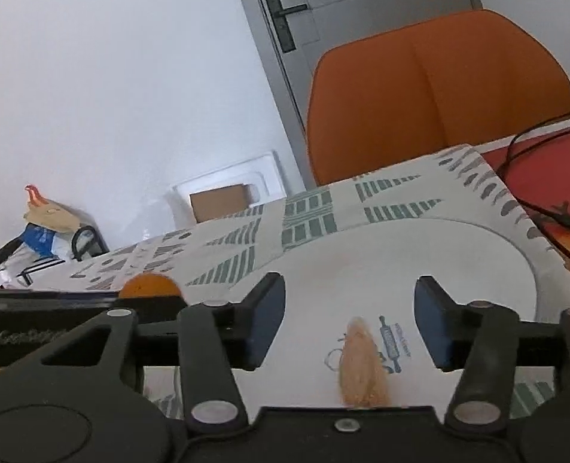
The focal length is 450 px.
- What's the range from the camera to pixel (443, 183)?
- 43.1cm.
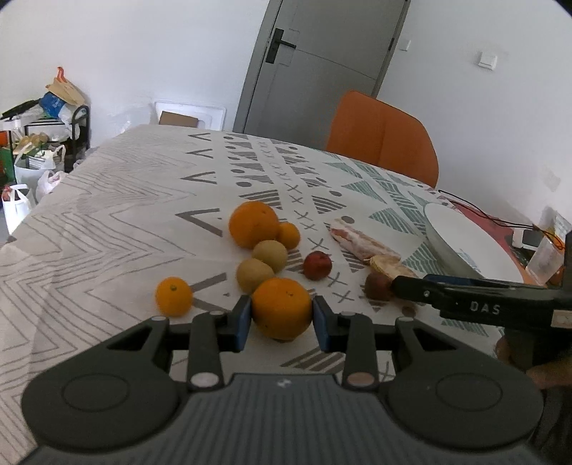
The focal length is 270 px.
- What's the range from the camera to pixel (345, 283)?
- 23.2cm.
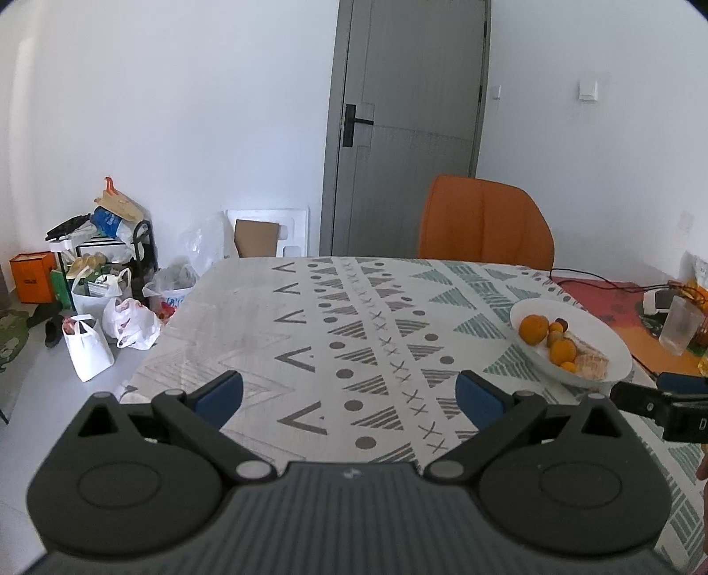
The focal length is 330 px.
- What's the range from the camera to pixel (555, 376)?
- 33.6cm.
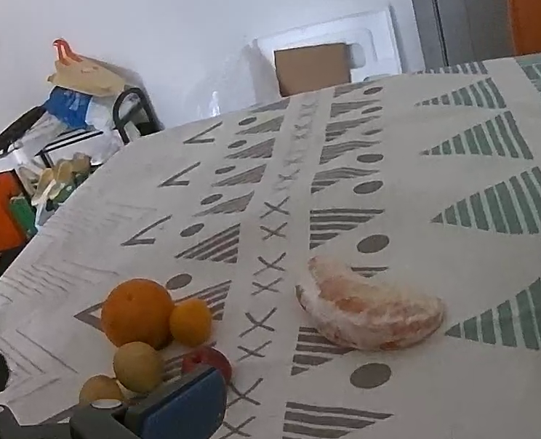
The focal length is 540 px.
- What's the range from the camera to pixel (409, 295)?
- 25.4cm.
